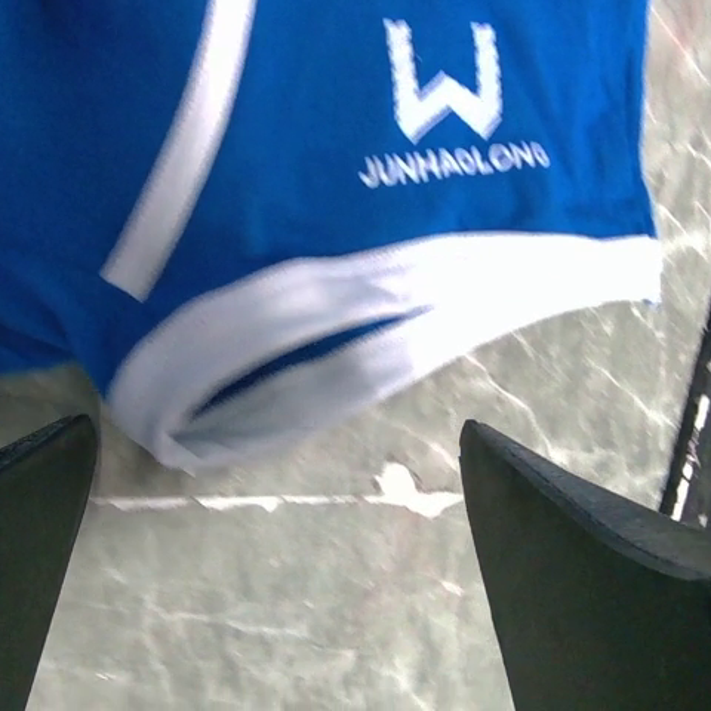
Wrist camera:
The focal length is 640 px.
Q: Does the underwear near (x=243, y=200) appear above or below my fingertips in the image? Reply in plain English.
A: In the image, the underwear near (x=243, y=200) is above the fingertips.
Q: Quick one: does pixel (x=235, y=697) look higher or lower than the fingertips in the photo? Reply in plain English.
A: Pixel (x=235, y=697) is lower in the photo.
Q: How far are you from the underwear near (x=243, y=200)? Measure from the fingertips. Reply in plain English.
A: Measured at the fingertips, my distance to the underwear near (x=243, y=200) is 5.5 cm.
